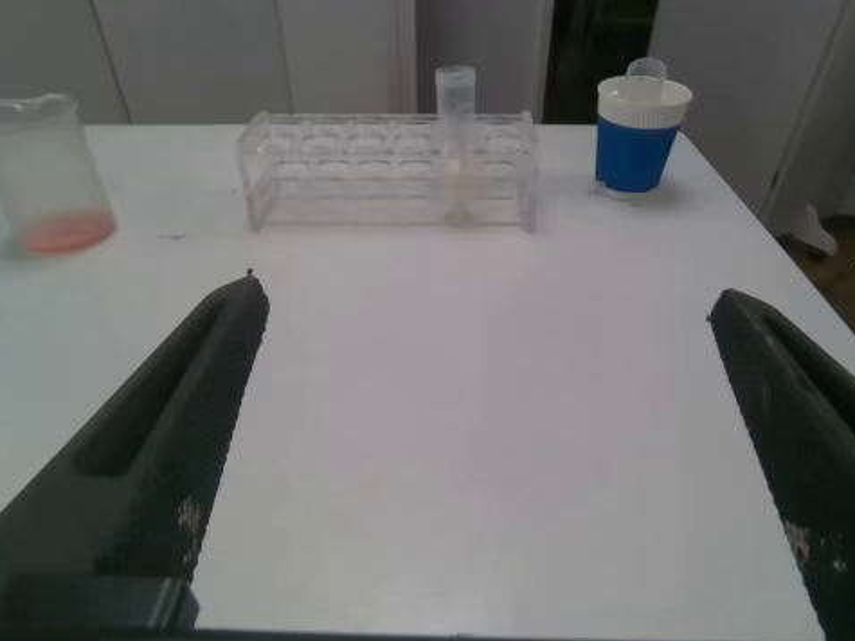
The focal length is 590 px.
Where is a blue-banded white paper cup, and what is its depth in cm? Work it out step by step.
Position in the image: (638, 117)
Endpoints: (642, 192), (645, 79)
Size in pixels = √((645 − 642)² + (192 − 79)²) = 113 px
Actual size ≈ 9.5 cm
Distance = focal length × actual size ÷ size in pixels = 590 × 9.5 ÷ 113 = 49.6 cm
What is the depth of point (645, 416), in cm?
32.9
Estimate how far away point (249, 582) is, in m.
0.259
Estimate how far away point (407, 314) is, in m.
0.403
